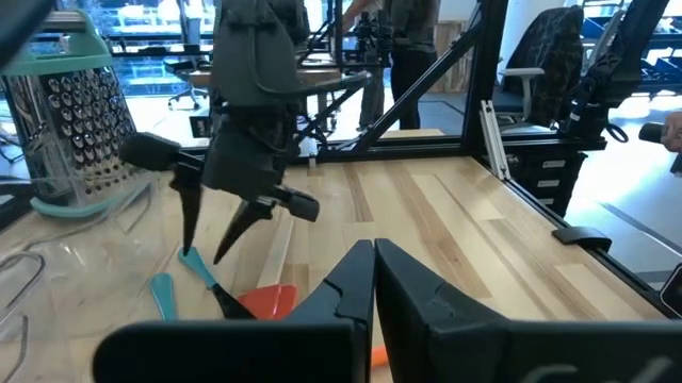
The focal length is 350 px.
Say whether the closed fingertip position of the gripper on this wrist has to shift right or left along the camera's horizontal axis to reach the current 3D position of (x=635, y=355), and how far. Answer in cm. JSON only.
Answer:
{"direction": "right", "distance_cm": 2.1}

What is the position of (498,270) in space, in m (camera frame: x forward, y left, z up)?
(0.363, -0.163, -0.080)

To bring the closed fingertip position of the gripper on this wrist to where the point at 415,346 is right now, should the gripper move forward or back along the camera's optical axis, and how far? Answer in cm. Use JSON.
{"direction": "back", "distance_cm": 4.5}

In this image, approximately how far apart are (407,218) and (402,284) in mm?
392

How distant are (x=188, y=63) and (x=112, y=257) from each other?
3.717 metres

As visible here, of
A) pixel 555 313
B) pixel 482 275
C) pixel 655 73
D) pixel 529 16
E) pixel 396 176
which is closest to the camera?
pixel 555 313

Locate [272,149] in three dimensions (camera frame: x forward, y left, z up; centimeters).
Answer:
(29.1, 6.0, 3.8)

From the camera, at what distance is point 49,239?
424 mm

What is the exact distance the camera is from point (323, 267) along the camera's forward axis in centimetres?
37.2

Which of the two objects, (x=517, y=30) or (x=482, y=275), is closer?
(x=482, y=275)

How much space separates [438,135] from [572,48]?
5.838 ft

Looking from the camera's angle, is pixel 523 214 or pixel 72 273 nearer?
pixel 72 273

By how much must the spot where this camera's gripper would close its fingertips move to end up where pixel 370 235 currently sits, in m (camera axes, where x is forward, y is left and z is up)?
(0.317, -0.023, -0.031)

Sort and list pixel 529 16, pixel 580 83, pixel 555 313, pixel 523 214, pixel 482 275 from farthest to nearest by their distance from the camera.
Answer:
pixel 529 16
pixel 580 83
pixel 523 214
pixel 482 275
pixel 555 313

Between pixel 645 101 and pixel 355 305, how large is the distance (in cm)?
477.4

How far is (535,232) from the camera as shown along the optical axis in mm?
425

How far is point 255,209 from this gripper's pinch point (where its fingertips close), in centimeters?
24.0

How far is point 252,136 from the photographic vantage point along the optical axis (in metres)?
0.286

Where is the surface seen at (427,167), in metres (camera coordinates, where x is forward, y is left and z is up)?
(0.609, -0.149, 0.048)

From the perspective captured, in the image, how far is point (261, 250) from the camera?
0.400 metres

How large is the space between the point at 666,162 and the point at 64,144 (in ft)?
11.895

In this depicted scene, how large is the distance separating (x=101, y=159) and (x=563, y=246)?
590mm

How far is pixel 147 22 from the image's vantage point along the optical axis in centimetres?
344.8

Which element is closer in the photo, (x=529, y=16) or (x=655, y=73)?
(x=529, y=16)

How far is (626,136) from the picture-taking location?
64.6 cm

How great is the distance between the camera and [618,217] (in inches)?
77.12

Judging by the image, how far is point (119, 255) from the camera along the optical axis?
0.394m
